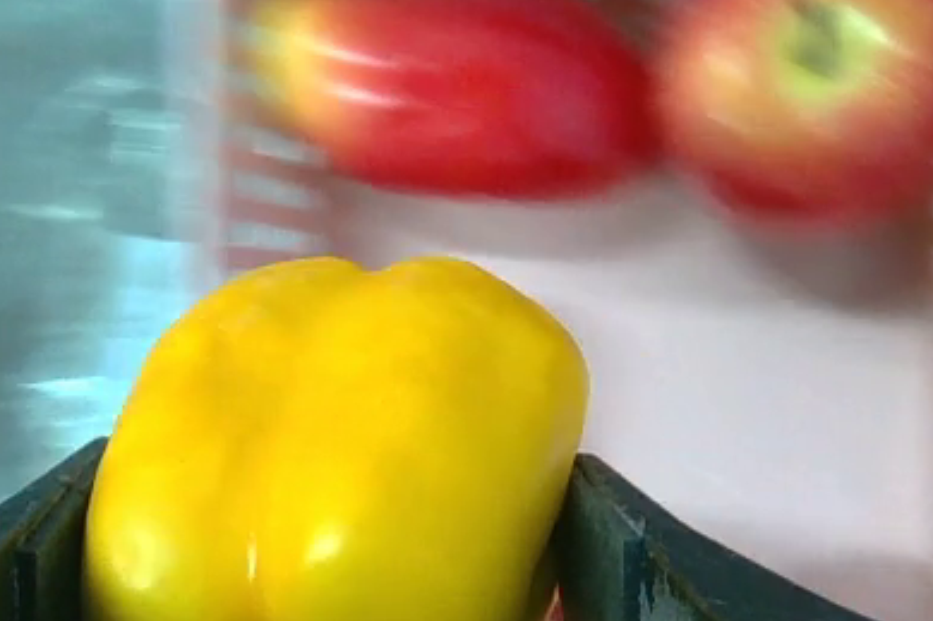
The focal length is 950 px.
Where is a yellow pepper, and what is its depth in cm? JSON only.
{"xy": [327, 502], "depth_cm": 10.5}
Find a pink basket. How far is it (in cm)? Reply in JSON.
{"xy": [876, 442], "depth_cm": 28.2}
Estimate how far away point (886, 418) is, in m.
0.281
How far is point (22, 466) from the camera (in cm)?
38.2
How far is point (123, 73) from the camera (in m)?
0.362
